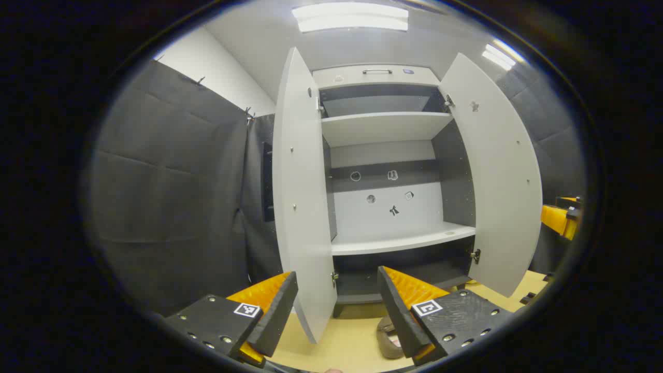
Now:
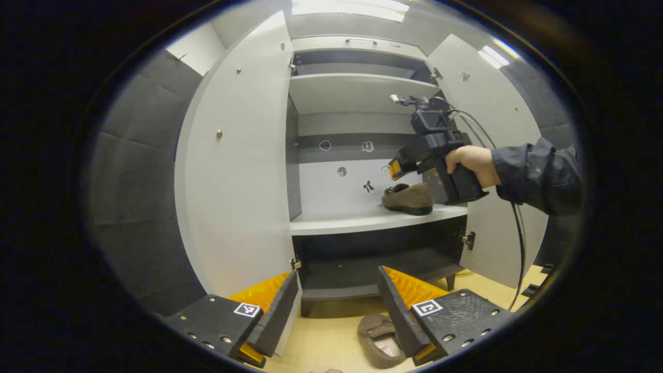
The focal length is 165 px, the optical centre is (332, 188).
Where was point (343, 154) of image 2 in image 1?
[371, 183]
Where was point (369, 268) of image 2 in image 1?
hidden
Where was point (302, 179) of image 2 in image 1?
[337, 207]
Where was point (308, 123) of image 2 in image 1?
[339, 155]
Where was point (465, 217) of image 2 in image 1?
[473, 237]
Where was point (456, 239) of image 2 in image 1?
[466, 255]
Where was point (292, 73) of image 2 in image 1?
[322, 115]
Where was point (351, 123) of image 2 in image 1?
[377, 153]
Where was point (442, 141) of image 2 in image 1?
moved
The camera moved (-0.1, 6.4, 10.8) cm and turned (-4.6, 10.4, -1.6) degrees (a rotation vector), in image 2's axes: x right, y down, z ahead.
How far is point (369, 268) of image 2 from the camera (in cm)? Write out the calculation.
Match in image 1: hidden, so can't triangulate
Depth by eye ≈ 43.0 cm
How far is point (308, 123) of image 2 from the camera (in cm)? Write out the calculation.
Match in image 1: (339, 155)
Lens distortion: too large to triangulate
Depth by eye ≈ 59.0 cm
